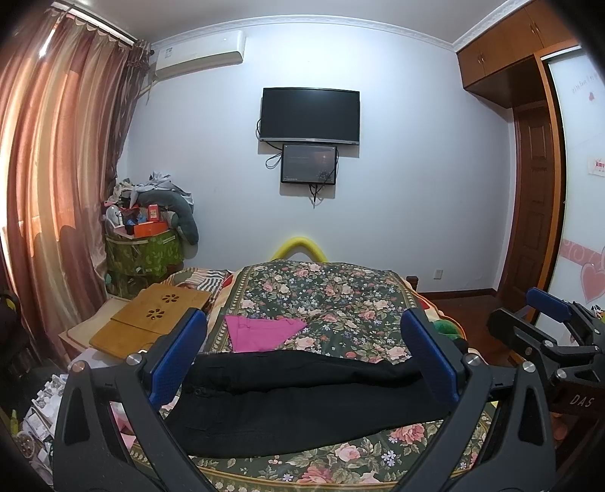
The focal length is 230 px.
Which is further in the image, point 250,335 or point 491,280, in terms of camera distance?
point 491,280

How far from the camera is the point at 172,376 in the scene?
74 mm

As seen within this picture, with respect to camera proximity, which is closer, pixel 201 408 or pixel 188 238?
pixel 201 408

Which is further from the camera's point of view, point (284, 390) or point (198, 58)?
point (198, 58)

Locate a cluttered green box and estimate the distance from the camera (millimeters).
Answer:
[144,254], 1376 millimeters

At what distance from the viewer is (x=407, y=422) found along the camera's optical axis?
0.898 ft

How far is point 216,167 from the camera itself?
1.690 metres

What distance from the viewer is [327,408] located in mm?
330

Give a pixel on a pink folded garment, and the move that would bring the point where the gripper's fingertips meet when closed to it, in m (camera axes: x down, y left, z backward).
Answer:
[261,331], offset (0.246, 0.133, -0.577)

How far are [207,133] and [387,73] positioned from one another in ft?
5.145

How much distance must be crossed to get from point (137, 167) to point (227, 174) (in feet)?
3.101

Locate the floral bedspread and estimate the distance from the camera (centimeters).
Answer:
[321, 291], 96.2 centimeters

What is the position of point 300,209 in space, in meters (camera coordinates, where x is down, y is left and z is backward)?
(-0.265, 0.016, -1.773)

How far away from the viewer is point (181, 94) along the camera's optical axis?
1.517 metres

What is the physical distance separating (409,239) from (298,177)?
1049 millimetres

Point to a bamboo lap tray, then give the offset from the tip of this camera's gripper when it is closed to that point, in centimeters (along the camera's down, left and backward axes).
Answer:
(151, 314), offset (23.5, 58.3, -60.3)

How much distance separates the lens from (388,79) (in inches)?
58.07

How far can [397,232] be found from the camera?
71.38 inches

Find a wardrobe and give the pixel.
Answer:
(537, 189)

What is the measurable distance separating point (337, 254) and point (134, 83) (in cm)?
244.2

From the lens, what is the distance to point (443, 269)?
1.900 metres

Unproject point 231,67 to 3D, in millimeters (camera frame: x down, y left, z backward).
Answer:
(-1482, 600, -1464)
